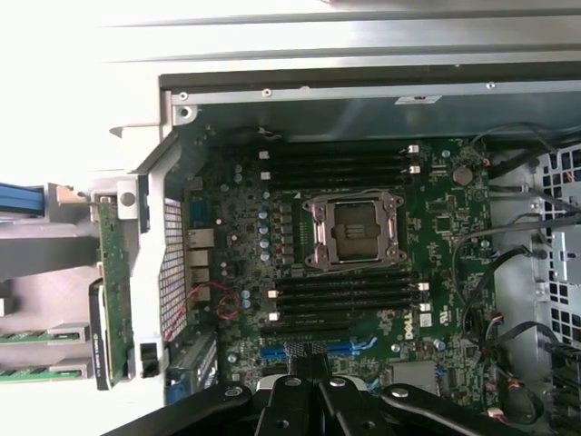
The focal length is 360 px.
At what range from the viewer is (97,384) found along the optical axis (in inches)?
11.68

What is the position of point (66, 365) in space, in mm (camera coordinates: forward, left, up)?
(345, 218, -140)

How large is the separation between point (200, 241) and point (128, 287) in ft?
0.287

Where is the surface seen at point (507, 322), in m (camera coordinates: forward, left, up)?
(0.379, -0.233, -0.108)

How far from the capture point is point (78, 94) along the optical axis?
378 millimetres

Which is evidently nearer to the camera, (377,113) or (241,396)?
(241,396)

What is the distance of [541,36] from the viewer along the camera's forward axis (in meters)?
0.388

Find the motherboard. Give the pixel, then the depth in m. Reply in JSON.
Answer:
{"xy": [436, 218], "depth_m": 0.365}

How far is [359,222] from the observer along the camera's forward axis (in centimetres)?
36.0

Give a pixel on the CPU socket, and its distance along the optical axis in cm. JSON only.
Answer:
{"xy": [353, 231], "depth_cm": 35.9}

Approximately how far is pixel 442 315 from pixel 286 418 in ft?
1.060

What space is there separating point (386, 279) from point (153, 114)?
26.2cm

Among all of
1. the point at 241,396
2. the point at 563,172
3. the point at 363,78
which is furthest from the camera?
the point at 563,172

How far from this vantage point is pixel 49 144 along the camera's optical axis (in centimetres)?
37.5

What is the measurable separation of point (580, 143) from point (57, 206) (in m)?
0.500

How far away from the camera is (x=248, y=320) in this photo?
35.8 cm

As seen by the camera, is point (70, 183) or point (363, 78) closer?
point (363, 78)

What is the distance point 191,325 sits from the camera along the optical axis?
1.073ft

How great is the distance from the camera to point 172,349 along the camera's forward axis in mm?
274
